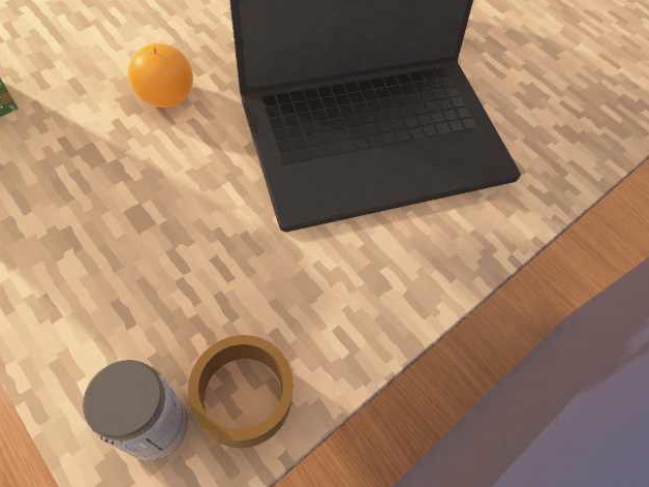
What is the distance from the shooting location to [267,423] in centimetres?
46.7

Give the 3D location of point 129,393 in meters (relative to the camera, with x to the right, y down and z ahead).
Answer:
(-0.144, 0.111, 0.395)

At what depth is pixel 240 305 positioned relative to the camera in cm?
56.7

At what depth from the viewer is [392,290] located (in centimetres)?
59.1

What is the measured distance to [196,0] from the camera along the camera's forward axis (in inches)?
30.93

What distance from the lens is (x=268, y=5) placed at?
0.61 meters

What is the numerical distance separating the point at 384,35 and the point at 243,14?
0.19m

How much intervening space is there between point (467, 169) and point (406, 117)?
0.11 meters

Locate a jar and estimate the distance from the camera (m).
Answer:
(135,411), 0.390 m

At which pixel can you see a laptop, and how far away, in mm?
[361,93], 710 mm

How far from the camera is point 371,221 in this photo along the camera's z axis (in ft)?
2.07

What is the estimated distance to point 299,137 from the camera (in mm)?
666

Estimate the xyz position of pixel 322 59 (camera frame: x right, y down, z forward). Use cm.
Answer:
(-0.2, -23.9, 68.6)

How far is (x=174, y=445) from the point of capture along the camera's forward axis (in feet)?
1.56

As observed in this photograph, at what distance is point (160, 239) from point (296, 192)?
16.3 cm

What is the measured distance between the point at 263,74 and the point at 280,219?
0.20 m
